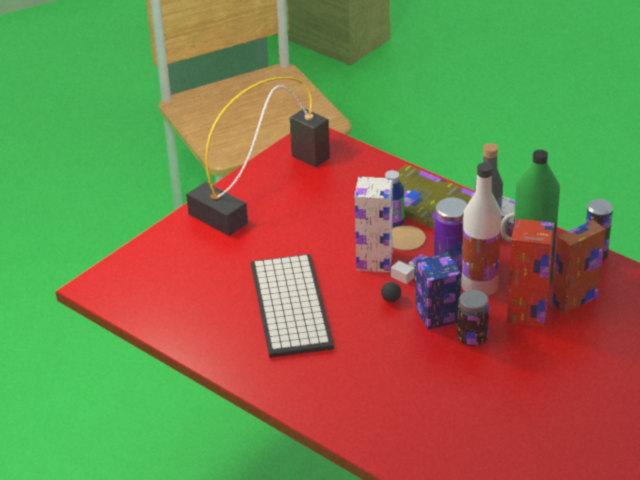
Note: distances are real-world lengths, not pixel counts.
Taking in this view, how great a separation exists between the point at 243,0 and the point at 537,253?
5.447 feet

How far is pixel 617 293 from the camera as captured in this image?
3.100 metres

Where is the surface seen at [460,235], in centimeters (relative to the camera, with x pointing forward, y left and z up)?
(310.9, -29.1, 0.9)

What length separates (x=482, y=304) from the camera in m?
2.927

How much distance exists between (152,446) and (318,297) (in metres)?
0.977

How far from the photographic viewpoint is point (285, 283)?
3.134 metres

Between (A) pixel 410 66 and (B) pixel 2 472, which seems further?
(A) pixel 410 66

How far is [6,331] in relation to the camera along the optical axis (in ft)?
13.947

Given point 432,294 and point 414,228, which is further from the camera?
point 414,228

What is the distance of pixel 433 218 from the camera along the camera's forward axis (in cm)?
329.3

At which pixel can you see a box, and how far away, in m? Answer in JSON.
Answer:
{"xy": [578, 266], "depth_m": 2.997}

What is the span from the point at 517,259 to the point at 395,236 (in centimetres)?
40.4

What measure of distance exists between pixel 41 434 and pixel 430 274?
141.4cm

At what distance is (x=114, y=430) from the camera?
3.924 meters

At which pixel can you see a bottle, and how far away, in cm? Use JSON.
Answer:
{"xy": [481, 236], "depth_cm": 301.1}

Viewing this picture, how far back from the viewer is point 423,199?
3.350 m

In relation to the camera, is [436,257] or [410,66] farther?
[410,66]

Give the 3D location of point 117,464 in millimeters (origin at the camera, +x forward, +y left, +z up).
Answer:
(3826, 516, -572)

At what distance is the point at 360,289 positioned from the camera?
3.137m
